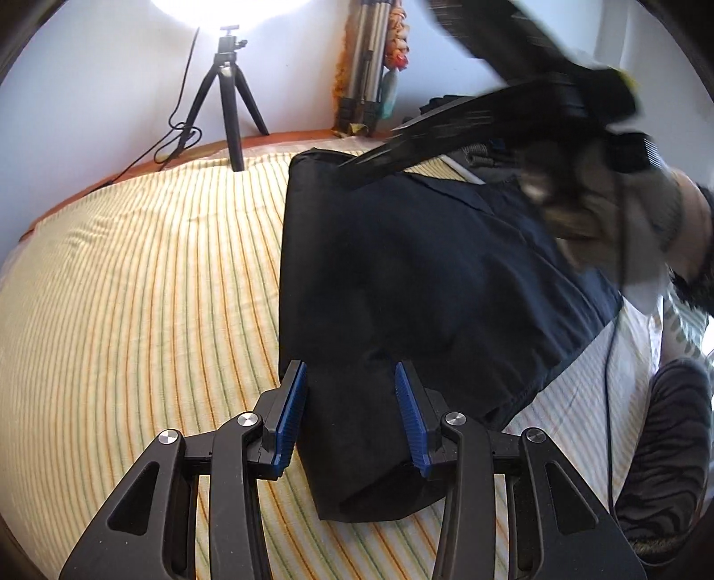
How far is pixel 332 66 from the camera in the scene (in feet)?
1.103

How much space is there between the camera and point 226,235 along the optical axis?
0.201 m

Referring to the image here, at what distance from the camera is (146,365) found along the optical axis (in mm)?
123

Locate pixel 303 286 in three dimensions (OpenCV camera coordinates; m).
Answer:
(-0.027, -0.006, 0.149)

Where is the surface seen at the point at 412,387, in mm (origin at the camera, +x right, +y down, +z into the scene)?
(22, 33, 96)

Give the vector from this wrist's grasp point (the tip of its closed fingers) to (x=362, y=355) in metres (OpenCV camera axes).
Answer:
(0.005, -0.005, 0.006)

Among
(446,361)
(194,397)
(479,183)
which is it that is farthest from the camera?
(479,183)

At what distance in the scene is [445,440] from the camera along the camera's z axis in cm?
7.1

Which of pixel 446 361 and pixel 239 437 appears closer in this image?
pixel 239 437

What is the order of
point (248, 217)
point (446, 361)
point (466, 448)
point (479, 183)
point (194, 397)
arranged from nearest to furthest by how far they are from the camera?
point (466, 448)
point (194, 397)
point (446, 361)
point (248, 217)
point (479, 183)

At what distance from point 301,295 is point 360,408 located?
66mm

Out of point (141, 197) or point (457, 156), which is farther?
point (457, 156)

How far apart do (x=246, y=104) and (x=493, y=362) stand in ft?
1.444

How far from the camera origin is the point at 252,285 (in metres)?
0.173

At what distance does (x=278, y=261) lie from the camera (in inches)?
7.50

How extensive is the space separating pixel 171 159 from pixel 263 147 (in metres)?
0.143

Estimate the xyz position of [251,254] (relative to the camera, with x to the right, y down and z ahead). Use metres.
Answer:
(-0.074, -0.030, 0.190)

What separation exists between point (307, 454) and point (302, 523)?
3.5 cm

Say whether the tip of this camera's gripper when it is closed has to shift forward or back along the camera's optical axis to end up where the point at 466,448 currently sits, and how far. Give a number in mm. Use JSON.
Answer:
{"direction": "back", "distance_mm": 69}

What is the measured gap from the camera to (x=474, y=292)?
180mm

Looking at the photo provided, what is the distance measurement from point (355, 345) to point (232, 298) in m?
0.085

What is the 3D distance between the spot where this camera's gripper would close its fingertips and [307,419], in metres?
0.033

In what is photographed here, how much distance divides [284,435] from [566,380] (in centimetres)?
21.8

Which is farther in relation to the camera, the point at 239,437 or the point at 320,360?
the point at 320,360

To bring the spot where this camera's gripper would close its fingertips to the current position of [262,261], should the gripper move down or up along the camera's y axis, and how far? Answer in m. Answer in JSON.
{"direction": "up", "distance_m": 0.060}

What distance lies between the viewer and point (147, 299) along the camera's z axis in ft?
0.491

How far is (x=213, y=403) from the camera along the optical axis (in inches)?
4.75
